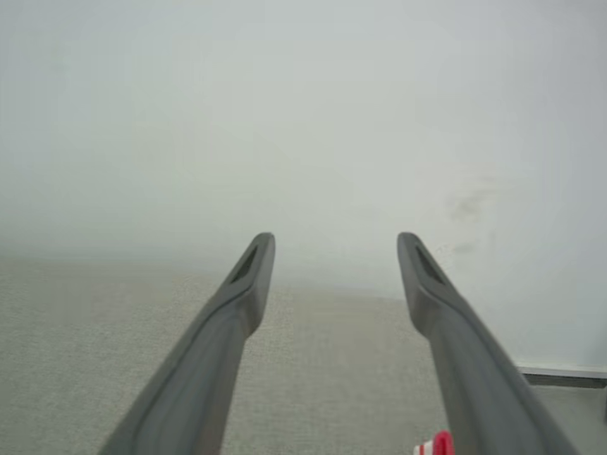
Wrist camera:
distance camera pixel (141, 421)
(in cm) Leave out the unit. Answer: 5.8
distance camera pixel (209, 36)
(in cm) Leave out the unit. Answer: 48.1
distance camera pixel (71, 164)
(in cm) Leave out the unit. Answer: 58.9
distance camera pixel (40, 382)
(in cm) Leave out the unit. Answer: 28.2
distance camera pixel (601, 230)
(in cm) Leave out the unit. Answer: 54.8
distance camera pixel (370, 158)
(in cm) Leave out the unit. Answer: 53.5
